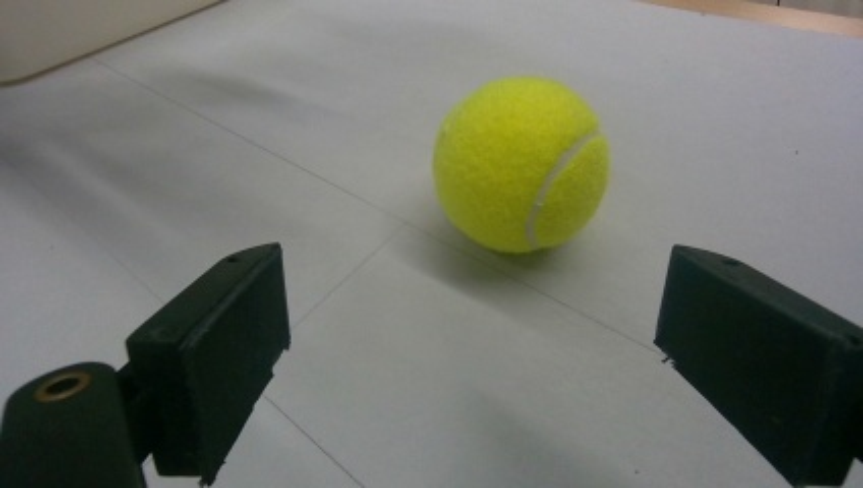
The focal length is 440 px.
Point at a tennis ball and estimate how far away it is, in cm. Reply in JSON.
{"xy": [522, 147], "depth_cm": 14.2}
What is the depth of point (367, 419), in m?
0.144
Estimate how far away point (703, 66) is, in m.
0.281
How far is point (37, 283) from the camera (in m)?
0.190
